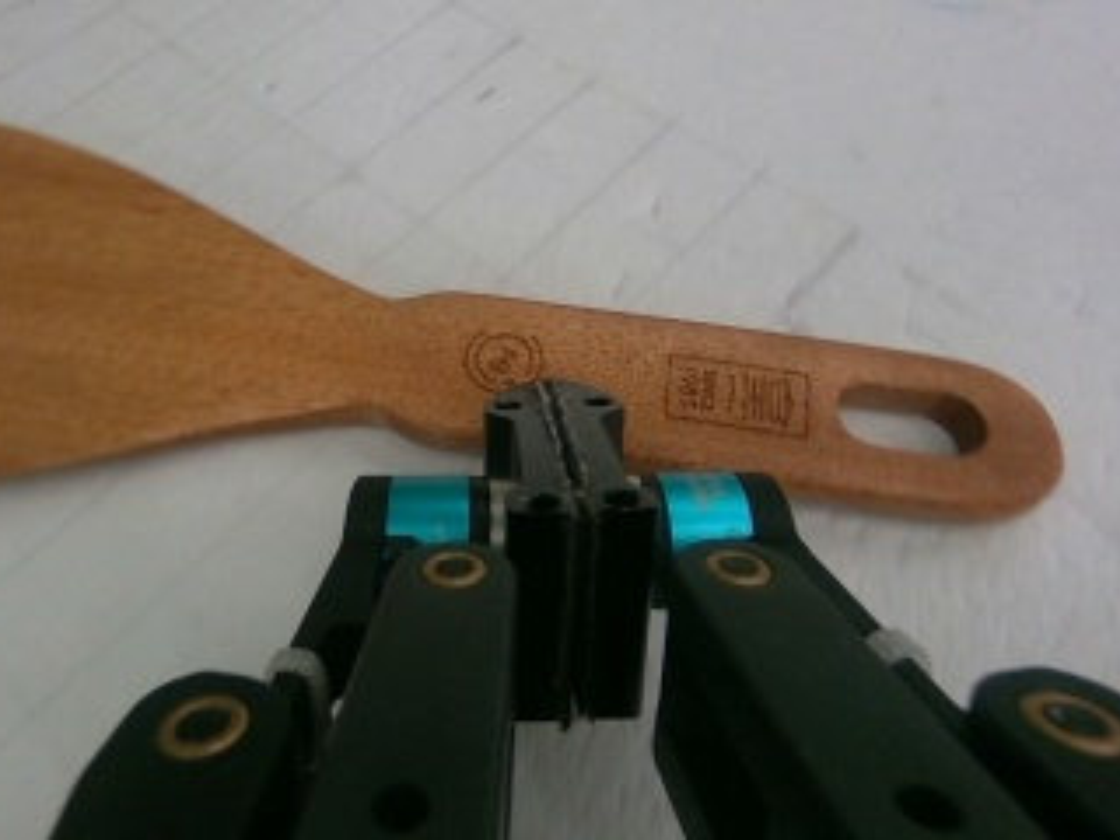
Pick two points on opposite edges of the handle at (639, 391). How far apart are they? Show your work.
True size ~ 9.3 cm
Edges: (403, 355), (1060, 456)
Size in pixels = sqrt((1060 - 403)**2 + (456 - 355)**2) = 665 px
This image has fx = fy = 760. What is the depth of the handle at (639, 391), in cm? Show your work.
Depth = focal length * true size / size in pixels = 760 * 9.3 / 665 = 10.6 cm
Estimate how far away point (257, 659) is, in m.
0.104
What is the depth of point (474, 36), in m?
0.158
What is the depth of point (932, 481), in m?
0.104
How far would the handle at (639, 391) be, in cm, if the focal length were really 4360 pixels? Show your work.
Depth = focal length * true size / size in pixels = 4360 * 9.3 / 665 = 61.0 cm
